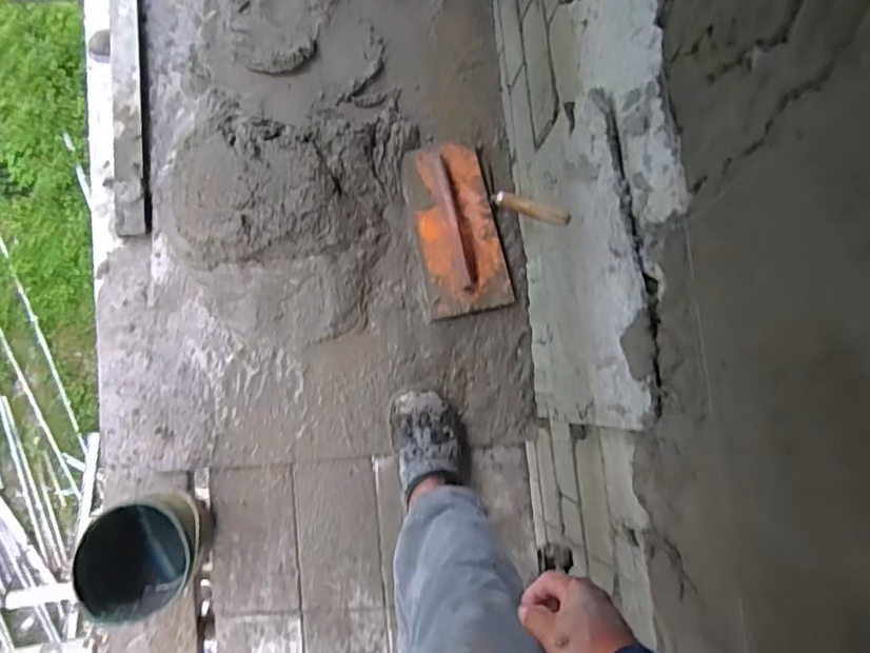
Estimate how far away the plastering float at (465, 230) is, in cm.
115.5
